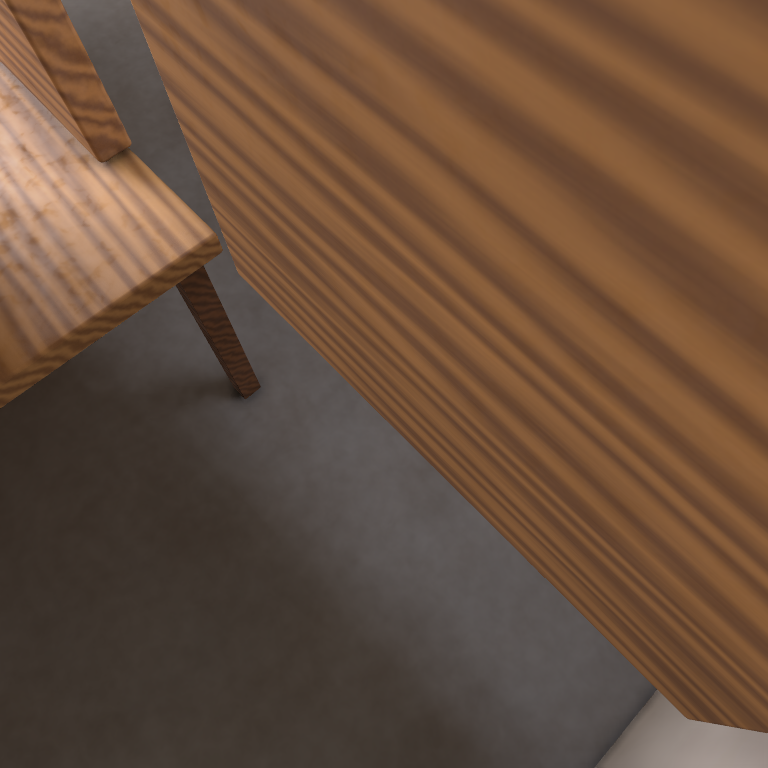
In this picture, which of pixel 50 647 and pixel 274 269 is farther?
pixel 50 647

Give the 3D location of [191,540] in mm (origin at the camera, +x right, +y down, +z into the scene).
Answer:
(-516, 420, 1652)

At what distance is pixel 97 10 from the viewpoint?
257.2 cm

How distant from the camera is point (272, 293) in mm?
1034

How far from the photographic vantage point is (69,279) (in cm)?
114.3

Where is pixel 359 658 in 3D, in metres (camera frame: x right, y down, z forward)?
(-0.061, 0.680, 1.526)

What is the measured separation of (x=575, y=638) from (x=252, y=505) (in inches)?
35.59

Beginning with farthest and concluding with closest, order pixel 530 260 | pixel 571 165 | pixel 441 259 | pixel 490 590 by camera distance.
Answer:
pixel 490 590 → pixel 441 259 → pixel 530 260 → pixel 571 165

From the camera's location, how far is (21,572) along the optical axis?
1.624 m

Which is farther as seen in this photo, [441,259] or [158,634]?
[158,634]

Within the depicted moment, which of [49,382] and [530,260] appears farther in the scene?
[49,382]

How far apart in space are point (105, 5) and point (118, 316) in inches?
84.97

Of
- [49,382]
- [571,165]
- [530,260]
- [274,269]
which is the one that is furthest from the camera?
[49,382]

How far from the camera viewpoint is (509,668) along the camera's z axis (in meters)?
1.511

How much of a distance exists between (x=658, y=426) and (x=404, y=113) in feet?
0.922

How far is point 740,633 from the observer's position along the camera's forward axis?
1.787 ft

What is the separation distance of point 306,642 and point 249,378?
0.719 meters

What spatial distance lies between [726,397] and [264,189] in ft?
1.837

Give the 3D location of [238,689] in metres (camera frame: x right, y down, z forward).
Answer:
(-0.354, 0.744, 1.501)

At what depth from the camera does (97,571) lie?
1.622m

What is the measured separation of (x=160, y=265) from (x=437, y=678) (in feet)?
3.755

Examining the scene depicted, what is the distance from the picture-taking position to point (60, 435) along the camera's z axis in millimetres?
1783

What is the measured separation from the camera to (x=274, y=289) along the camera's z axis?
1.006 metres
